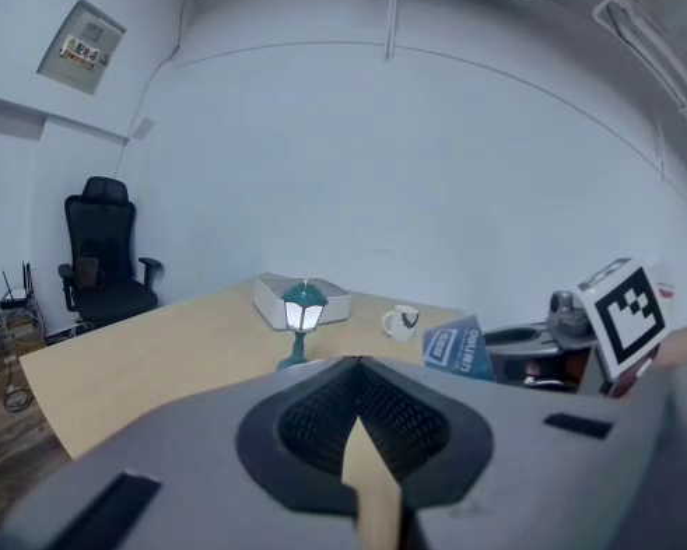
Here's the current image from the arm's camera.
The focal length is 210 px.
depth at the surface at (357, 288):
40 inches
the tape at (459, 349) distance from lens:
5 inches
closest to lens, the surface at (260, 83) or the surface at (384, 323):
the surface at (384, 323)
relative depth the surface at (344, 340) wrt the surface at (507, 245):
-13 inches
